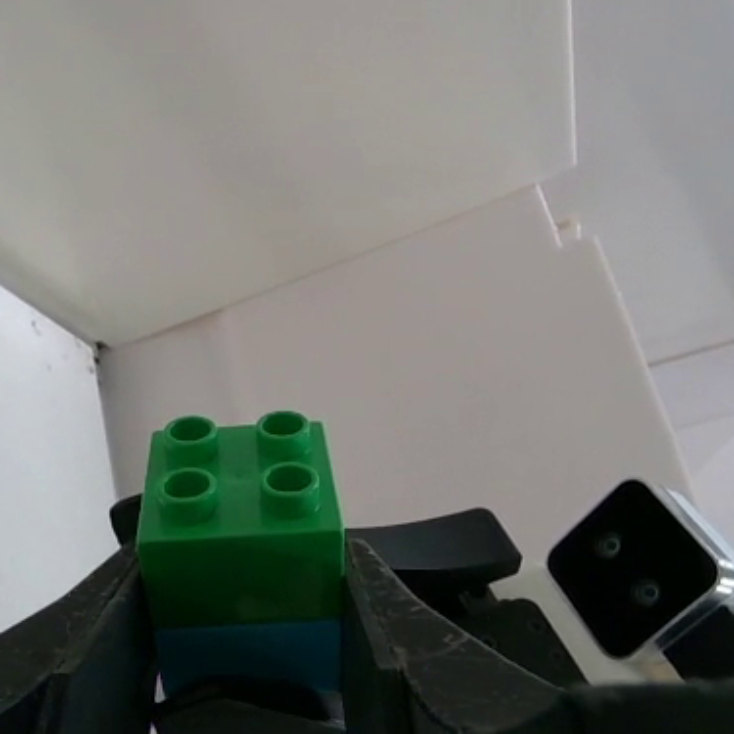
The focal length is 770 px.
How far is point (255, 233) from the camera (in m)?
0.79
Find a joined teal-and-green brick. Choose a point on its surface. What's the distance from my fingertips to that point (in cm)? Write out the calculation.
Where the fingertips would meet: pixel (245, 554), depth ≈ 14.9 cm
Joined teal-and-green brick: pixel (241, 529), depth ≈ 11.4 cm
Ahead = object depth - fingertip depth = 11.4 - 14.9 = -3.5 cm
Right of the fingertips ≈ 0.1 cm
Down from the fingertips ≈ -0.8 cm
Total distance = √(ahead² + right² + down²) = √((-3.5)² + 0.1² + (-0.8)²) = 3.6 cm
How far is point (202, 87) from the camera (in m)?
0.59
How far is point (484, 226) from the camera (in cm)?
81.7
